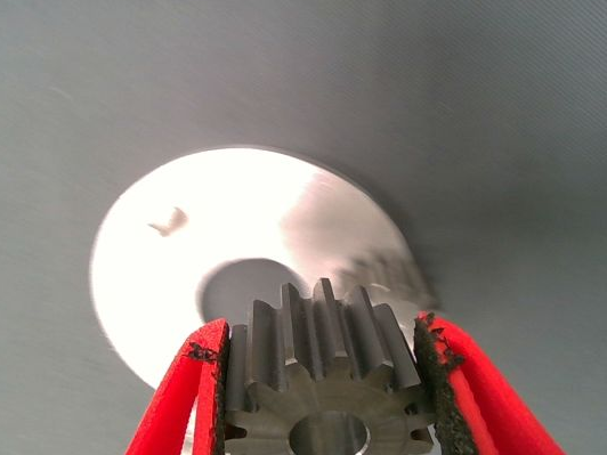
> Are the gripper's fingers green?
No, they are red.
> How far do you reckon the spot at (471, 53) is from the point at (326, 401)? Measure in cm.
12.8
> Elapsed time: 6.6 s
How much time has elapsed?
The elapsed time is 6.6 s.
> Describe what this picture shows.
A gripper with red fingers holds a metal gear above a shiny round plate with a hole in it, on a grey surface.
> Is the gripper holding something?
Yes, the gripper is holding something.
